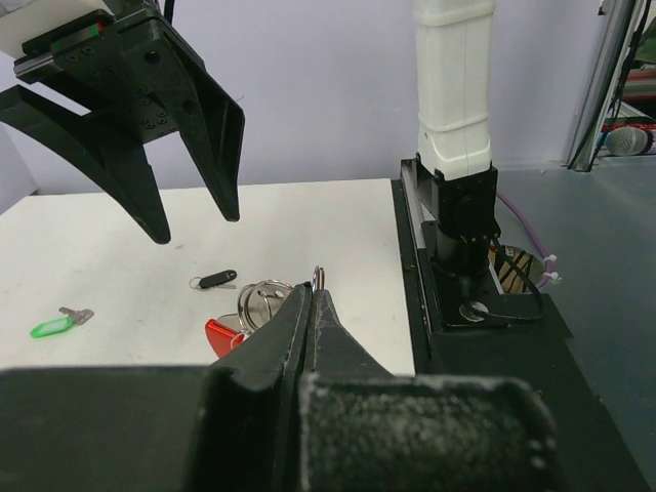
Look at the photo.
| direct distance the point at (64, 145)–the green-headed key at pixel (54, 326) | 0.337 m |
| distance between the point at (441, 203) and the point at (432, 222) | 0.181 m |
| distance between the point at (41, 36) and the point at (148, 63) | 0.051 m |
